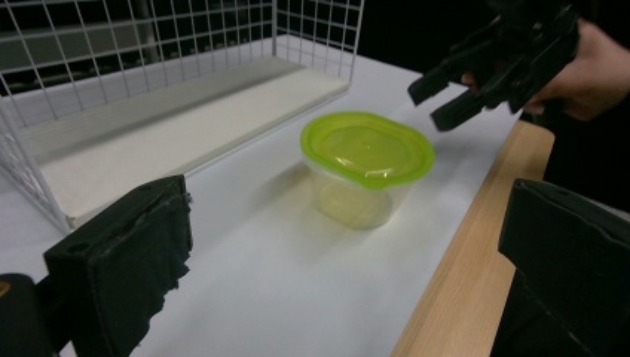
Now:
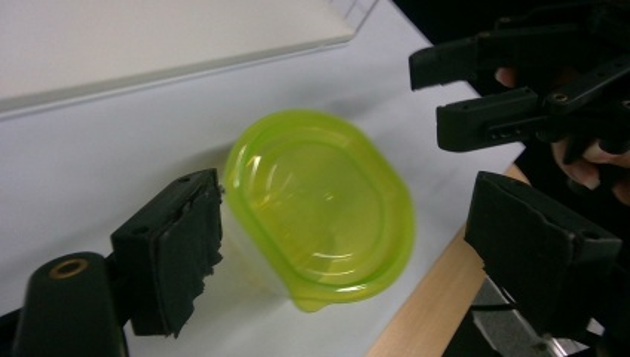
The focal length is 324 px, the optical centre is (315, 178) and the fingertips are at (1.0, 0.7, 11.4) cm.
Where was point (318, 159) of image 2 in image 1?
[353, 133]
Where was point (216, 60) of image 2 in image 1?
[268, 123]
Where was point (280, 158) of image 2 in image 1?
[330, 138]
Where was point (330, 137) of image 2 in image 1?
[354, 123]
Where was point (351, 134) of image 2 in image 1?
[365, 117]
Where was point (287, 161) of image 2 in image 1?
[334, 140]
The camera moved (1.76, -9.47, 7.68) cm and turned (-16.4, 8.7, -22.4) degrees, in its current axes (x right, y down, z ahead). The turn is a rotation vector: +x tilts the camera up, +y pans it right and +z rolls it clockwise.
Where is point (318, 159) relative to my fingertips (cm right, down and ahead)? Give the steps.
In image 1: (353, 133)
Lens distortion: small
Corrected for the turn = (353, 133) rotated by (16.4, -8.7, 22.4) degrees = (340, 45)
Shift in y = 45 - 159 = -114 px
Pixels from centre = 45 - 178 = -133 px
Depth = (focal length * move down - pixels from centre * move ahead) / shift = (324 * (-9.47) - (-133) * 7.68) / (-114) = (-3068.28 - (-1021.44)) / (-114) = -2046.84 / (-114) = 18.0 cm
Right of the camera = (x - centre x) * depth / focal length = (318 - 315) * 18.0 / 324 = 0.2 cm
Down from the camera = (y - centre y) * depth / focal length = (159 - 178) * 18.0 / 324 = -1.1 cm
From the fingertips = (right, down, depth) - fingertips = (0.2, -1.1, 18.0) - (1.0, 0.7, 11.4) = (-0.8, -1.8, 6.6) cm
Is that point where the fingertips would close? no
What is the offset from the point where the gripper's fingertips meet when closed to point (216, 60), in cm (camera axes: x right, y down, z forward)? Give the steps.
In image 1: (268, 123)
Lens distortion: small
Corrected for the turn = (268, 123) rotated by (16.4, -8.7, 22.4) degrees = (257, -8)
Shift in y = -8 - 60 = -68 px
Pixels from centre = -8 - 178 = -186 px
Depth = (focal length * move down - pixels from centre * move ahead) / shift = (324 * (-9.47) - (-186) * 7.68) / (-68) = (-3068.28 - (-1428.48)) / (-68) = -1639.8 / (-68) = 24.1 cm
Right of the camera = (x - centre x) * depth / focal length = (216 - 315) * 24.1 / 324 = -7.4 cm
Down from the camera = (y - centre y) * depth / focal length = (60 - 178) * 24.1 / 324 = -8.8 cm
From the fingertips = (right, down, depth) - fingertips = (-7.4, -8.8, 24.1) - (1.0, 0.7, 11.4) = (-8.4, -9.5, 12.7) cm
Is that point where the fingertips would close? no
